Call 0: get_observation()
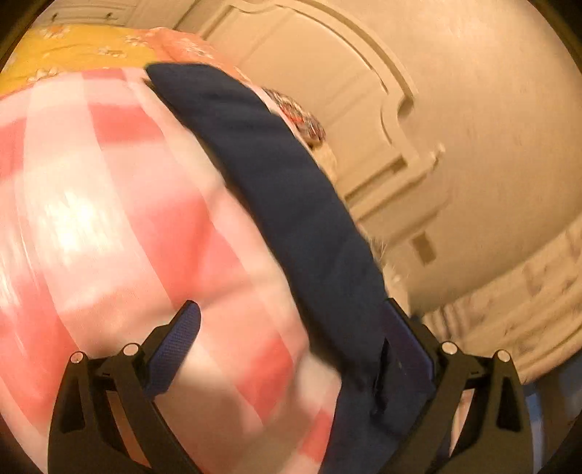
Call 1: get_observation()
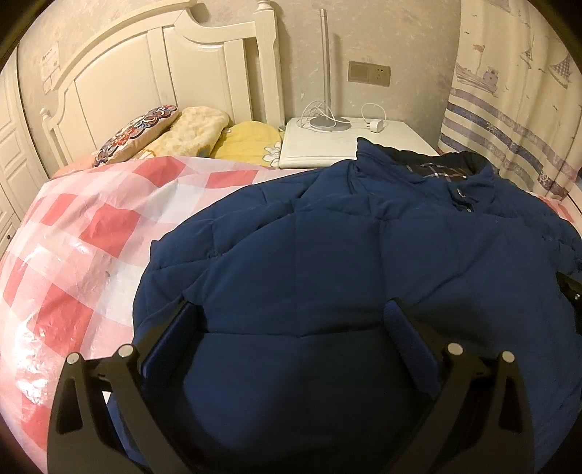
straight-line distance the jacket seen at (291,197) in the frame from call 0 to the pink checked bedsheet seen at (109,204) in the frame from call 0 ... 6.0 in
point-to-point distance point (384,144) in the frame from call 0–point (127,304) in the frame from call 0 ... 41.0 in
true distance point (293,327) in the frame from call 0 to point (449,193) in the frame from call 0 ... 42.4 in
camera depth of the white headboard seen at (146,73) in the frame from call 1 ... 23.7 in
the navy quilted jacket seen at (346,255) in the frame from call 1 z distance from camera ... 4.8 in
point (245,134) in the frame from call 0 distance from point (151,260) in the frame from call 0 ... 5.6 in
